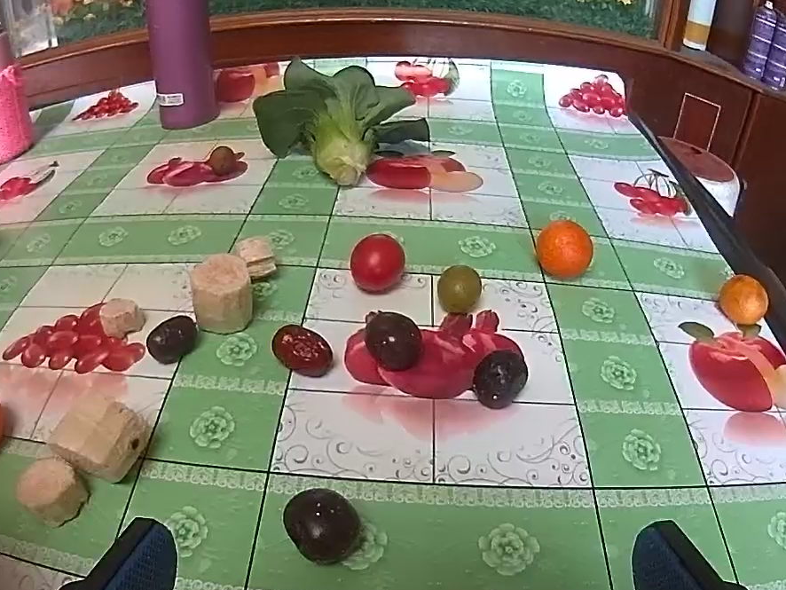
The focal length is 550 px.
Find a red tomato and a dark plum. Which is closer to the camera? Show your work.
Red tomato: at (377, 262), depth ≈ 28.6 cm
Dark plum: at (322, 525), depth ≈ 18.0 cm
Comparison: 18.0 < 28.6
Answer: dark plum
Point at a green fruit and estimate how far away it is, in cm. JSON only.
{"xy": [459, 288], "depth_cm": 27.8}
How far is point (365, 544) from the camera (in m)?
0.196
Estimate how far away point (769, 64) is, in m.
0.970
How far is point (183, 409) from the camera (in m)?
0.237
